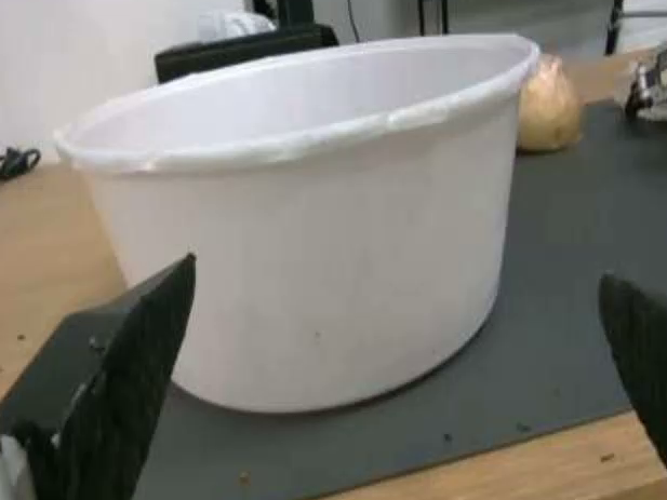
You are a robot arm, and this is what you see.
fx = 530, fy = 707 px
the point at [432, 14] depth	289.7cm
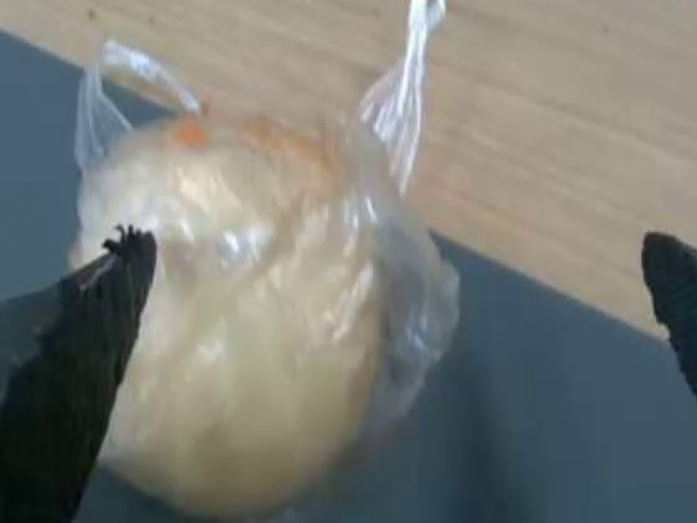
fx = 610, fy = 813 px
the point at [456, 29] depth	28.7cm
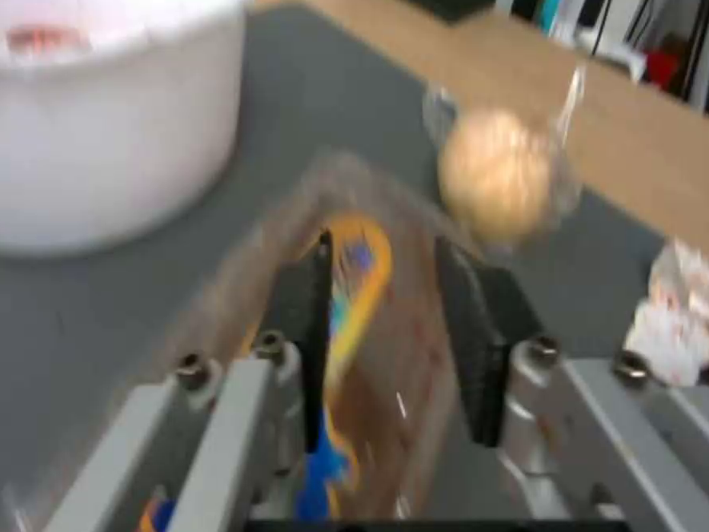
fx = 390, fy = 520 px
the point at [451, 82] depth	36.9cm
